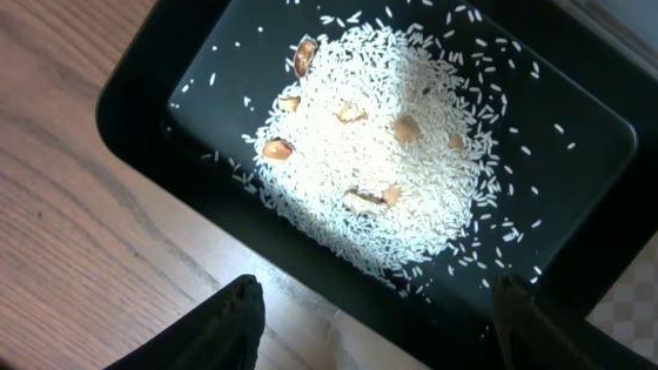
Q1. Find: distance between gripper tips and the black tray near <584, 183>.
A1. 18.8 centimetres

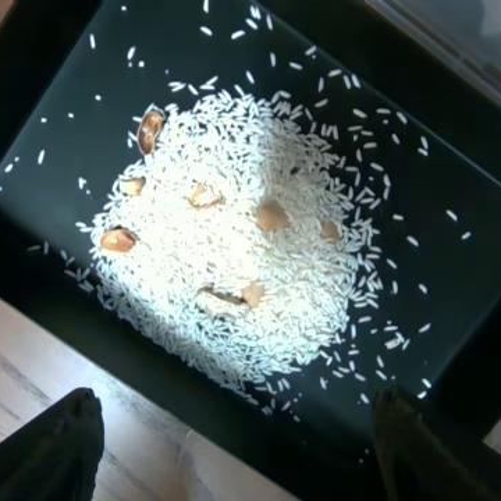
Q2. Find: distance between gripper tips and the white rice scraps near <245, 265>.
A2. 13.6 centimetres

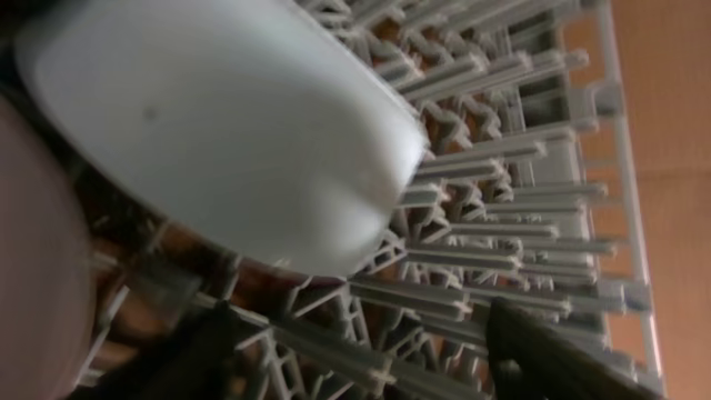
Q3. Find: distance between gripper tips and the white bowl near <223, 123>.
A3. 6.1 centimetres

